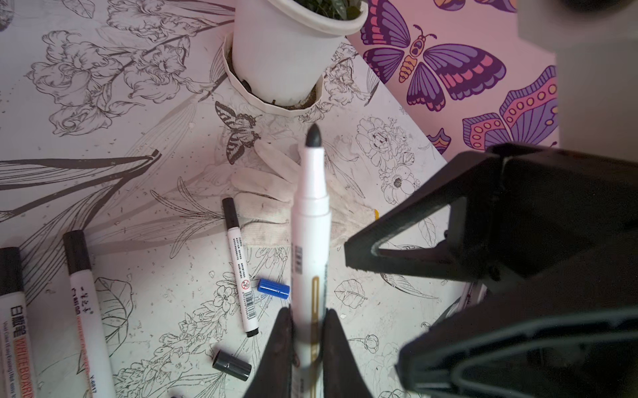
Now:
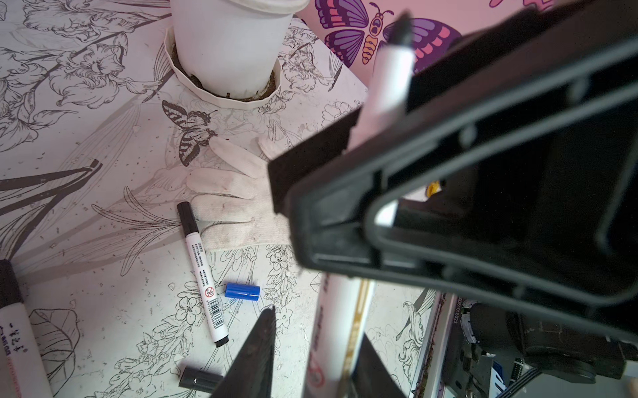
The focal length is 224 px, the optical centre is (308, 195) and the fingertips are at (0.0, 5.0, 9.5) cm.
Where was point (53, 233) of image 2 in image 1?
[117, 212]
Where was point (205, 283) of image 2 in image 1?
[242, 275]
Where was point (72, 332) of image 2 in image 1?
[127, 303]
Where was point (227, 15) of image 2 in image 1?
[285, 29]
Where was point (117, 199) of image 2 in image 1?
[171, 188]
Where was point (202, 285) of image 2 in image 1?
[239, 277]
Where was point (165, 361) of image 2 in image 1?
[201, 342]
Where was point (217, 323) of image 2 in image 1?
[250, 314]
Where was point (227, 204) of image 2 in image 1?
[266, 204]
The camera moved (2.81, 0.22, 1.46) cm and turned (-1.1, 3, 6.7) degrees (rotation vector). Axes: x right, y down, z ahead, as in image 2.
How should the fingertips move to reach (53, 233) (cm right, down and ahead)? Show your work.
Same point in image 1: (117, 212)
Lens distortion: small
Corrected for the turn = (117, 212) rotated by (1.1, -3, -6.7) degrees = (100, 232)
Parallax in x = 100 − 53 = 47 px
Pixels from centre = 100 − 308 = -208 px
Depth = (focal length × move right − pixels from centre × move ahead) / parallax = (224 × 2.81 − (-208) × 1.46) / 47 = (629.44 − (-303.68)) / 47 = 933.12 / 47 = 19.9 cm
Right of the camera = (x − centre x) × depth / focal length = (53 − 308) × 19.9 / 224 = -22.7 cm
Down from the camera = (y − centre y) × depth / focal length = (233 − 195) × 19.9 / 224 = 3.4 cm
Offset = (right, down, depth) − fingertips = (-22.7, 3.4, 19.9) − (0.0, 5.0, 9.5) = (-22.7, -1.6, 10.4) cm
Between the fingers? no
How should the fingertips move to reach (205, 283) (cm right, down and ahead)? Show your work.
Same point in image 1: (242, 275)
Lens distortion: small
Corrected for the turn = (242, 275) rotated by (1.1, -3, -6.7) degrees = (239, 279)
Parallax in x = 239 − 205 = 34 px
Pixels from centre = 239 − 308 = -69 px
Depth = (focal length × move right − pixels from centre × move ahead) / parallax = (224 × 2.81 − (-69) × 1.46) / 34 = (629.44 − (-100.74)) / 34 = 730.18 / 34 = 21.5 cm
Right of the camera ≈ -9.8 cm
Down from the camera ≈ 8.0 cm
Offset = (right, down, depth) − fingertips = (-9.8, 8.0, 21.5) − (0.0, 5.0, 9.5) = (-9.8, 3.0, 12.0) cm
Between the fingers? no
